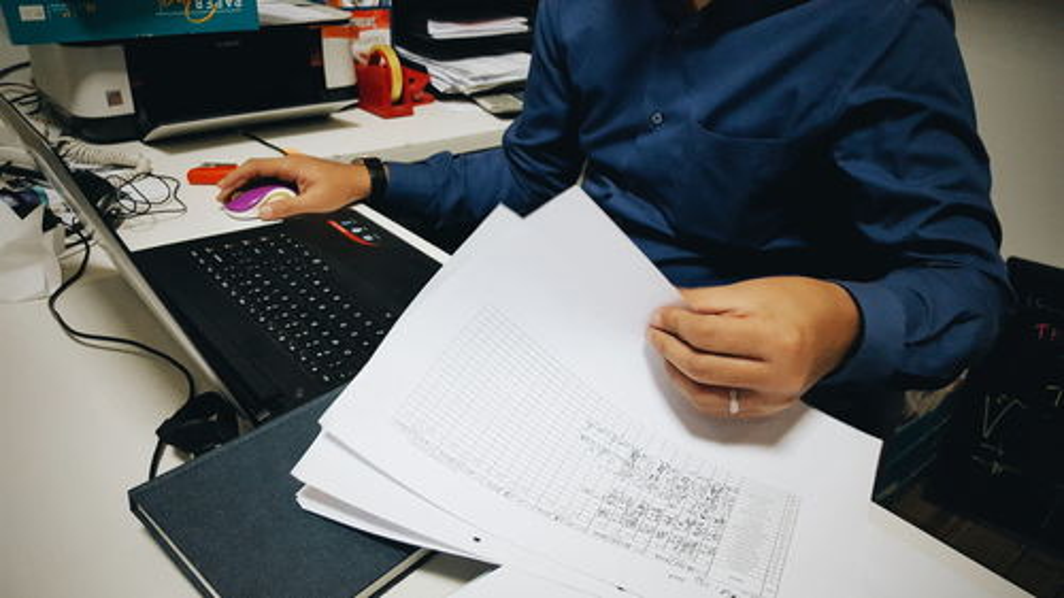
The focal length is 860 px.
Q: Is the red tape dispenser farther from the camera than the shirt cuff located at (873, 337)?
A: yep
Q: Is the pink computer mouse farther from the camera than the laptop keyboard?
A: yep
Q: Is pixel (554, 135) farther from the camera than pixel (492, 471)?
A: yep
